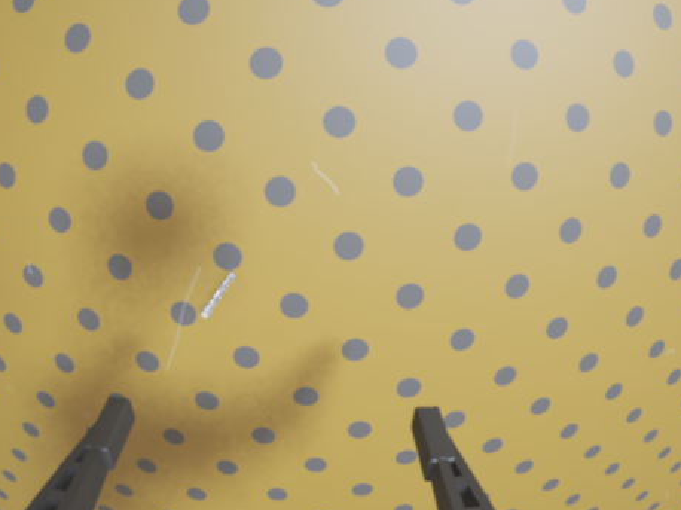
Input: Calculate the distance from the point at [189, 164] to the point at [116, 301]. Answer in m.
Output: I'd say 0.075 meters.
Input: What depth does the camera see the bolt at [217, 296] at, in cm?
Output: That's 18.9 centimeters.
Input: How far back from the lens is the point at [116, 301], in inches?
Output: 7.6 inches from the camera.
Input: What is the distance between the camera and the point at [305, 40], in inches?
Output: Close to 6.2 inches.
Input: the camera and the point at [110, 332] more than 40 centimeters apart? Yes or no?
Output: No.
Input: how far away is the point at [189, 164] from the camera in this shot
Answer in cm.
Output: 17.1 centimeters or so.
